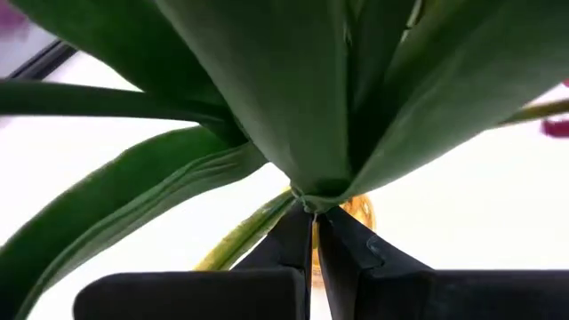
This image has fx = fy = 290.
In this picture, how far from the camera is the surface at (420,229) (cm)? Return JSON. Answer: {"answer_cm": 26}
Farther one, the surface at (446,199) or the surface at (24,40)? Return JSON. Answer: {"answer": "surface at (24,40)"}
The surface at (417,250) closer than 39 cm to the lens? Return JSON. Answer: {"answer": true}
Estimate the camera's range to the surface at (492,188). Answer in cm. Return JSON. Answer: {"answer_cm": 27}
